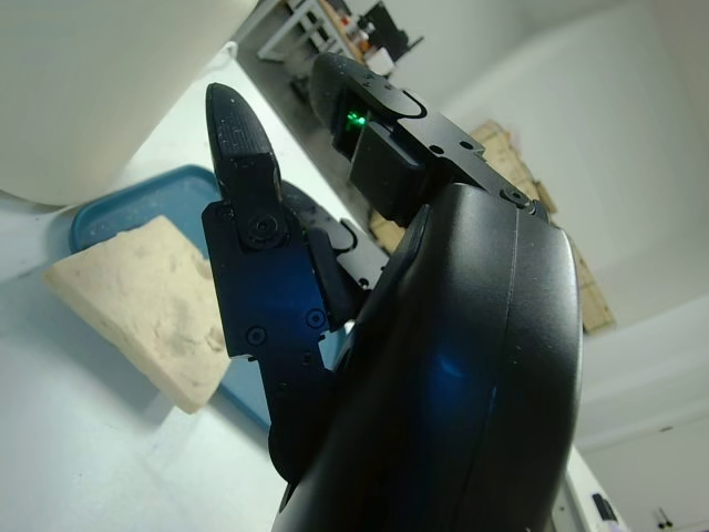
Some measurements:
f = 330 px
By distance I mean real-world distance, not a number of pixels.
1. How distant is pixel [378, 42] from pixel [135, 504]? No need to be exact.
roughly 169 inches
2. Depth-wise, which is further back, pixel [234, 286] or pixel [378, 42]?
I'd go with pixel [378, 42].
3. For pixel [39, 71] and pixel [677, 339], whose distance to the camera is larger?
Pixel [677, 339] lies farther out.
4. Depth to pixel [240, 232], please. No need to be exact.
Around 3 inches.
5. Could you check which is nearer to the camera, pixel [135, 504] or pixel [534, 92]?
Looks like pixel [135, 504].
